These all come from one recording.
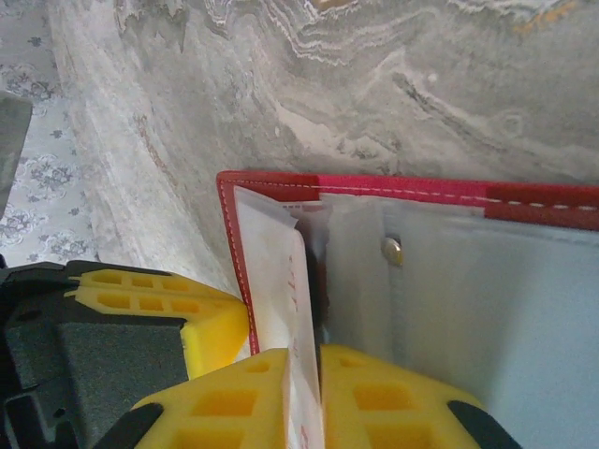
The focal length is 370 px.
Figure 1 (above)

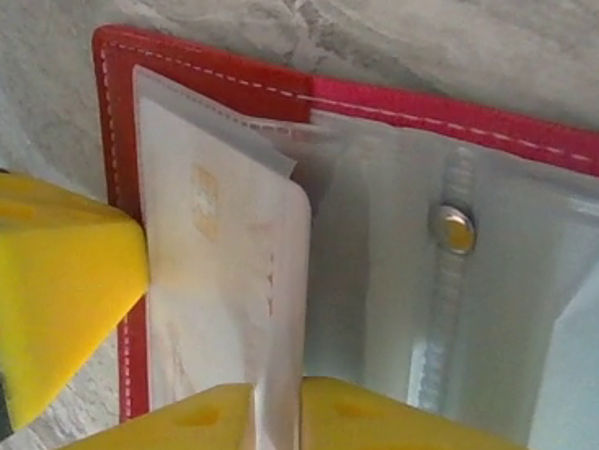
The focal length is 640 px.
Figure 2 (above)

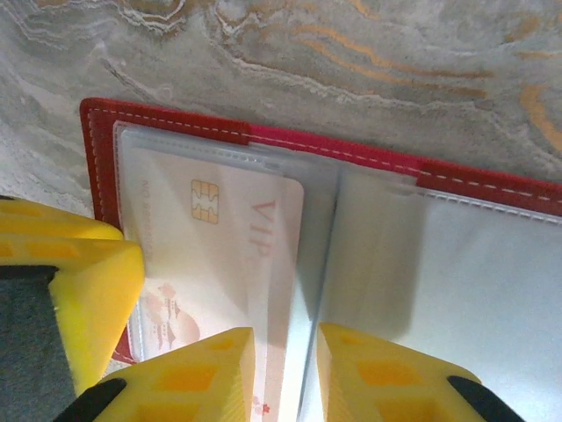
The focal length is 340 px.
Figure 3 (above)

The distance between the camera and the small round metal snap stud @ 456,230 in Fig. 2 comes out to 8 cm.
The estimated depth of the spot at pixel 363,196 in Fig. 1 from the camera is 8 cm.
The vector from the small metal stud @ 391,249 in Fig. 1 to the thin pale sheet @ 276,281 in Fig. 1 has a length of 4 cm.
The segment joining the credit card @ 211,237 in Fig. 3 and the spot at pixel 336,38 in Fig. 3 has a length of 6 cm.
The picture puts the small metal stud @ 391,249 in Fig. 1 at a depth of 8 cm.
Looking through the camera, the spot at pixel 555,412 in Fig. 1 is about 6 cm away.
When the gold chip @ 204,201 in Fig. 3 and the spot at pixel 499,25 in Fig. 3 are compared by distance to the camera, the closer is the spot at pixel 499,25 in Fig. 3.
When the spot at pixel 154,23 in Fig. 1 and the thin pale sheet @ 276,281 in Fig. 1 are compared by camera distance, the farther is the spot at pixel 154,23 in Fig. 1.
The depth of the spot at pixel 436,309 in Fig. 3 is 8 cm.
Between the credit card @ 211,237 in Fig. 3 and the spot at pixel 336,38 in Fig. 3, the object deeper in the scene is the credit card @ 211,237 in Fig. 3.
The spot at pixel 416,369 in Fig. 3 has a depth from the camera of 7 cm.
